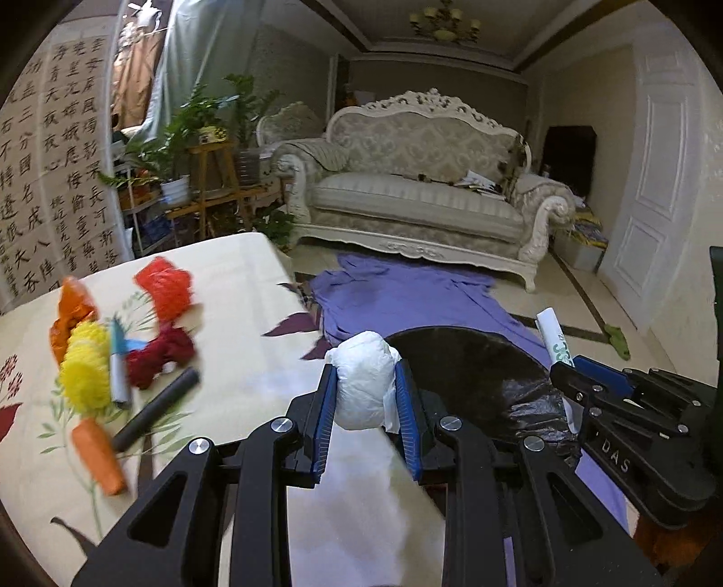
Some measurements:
the point at (380, 440) camera range:
0.154 m.
range to the black-lined trash bin at (475, 375):
0.354 m.
the point at (468, 110) camera distance:
1.724 m.
greater camera distance (the crumpled white tissue ball at (363, 379), the cream floral tablecloth at (235, 289)):
The cream floral tablecloth.
